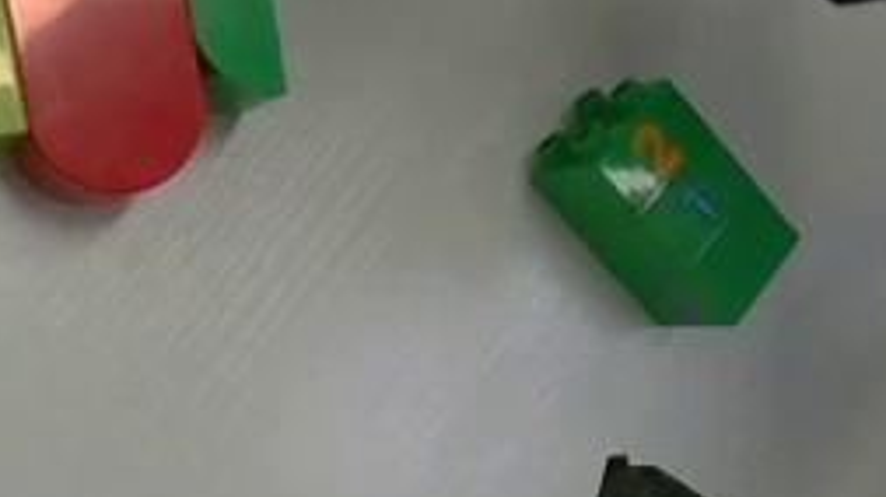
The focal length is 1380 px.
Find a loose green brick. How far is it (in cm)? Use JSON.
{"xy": [667, 204], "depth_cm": 33.9}
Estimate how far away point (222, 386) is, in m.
0.327
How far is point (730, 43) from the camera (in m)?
0.381
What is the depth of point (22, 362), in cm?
30.9
